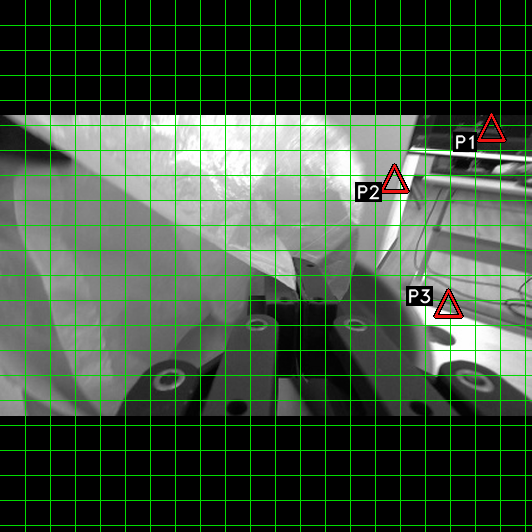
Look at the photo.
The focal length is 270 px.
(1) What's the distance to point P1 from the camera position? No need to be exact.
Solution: About 1.4 m.
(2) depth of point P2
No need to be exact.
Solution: About 1.6 m.
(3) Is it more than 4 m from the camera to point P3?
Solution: Nope.
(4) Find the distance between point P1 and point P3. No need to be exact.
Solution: About 1.0 m.
